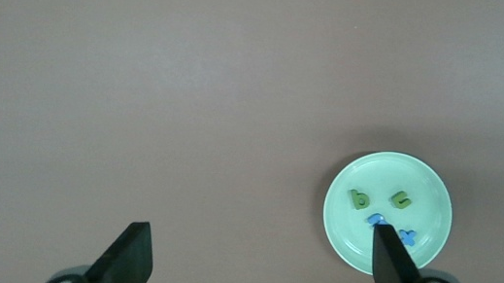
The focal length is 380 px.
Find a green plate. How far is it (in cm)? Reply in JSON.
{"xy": [393, 189], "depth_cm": 61.3}
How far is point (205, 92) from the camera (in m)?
0.63
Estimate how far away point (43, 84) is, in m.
0.64
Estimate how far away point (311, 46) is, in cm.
61.9
